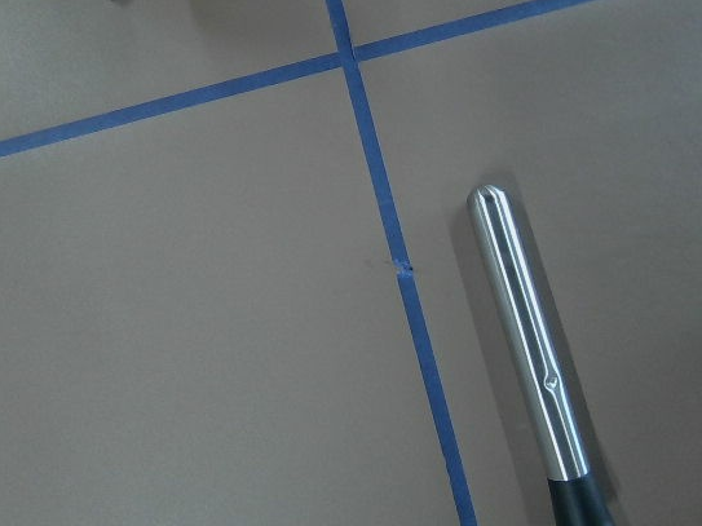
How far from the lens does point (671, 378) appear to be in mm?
360

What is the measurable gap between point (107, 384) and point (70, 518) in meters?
0.09

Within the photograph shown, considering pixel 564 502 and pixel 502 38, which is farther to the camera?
pixel 502 38

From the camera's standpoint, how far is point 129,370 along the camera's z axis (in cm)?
37.1

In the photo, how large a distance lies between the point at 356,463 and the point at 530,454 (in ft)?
0.34

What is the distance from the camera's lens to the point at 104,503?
37.1 centimetres

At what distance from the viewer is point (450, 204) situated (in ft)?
1.20

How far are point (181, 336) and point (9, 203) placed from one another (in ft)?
0.45

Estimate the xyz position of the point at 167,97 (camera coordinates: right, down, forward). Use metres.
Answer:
(-0.115, -0.103, 0.373)

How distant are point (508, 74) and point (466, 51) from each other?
3.0 cm

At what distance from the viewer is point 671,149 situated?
0.36 m

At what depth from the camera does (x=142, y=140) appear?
0.37 meters

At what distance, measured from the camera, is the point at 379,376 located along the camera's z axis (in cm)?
36.6

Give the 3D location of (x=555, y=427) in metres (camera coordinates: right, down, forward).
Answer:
(0.116, 0.093, 0.344)

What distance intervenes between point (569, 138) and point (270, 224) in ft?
0.62

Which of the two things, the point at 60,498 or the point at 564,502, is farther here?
the point at 60,498

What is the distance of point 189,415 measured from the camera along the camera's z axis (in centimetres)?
37.0

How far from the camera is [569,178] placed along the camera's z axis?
364 mm

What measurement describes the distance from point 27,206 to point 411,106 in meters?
0.25

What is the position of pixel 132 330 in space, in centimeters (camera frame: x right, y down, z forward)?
(-13.5, 4.1, 37.2)
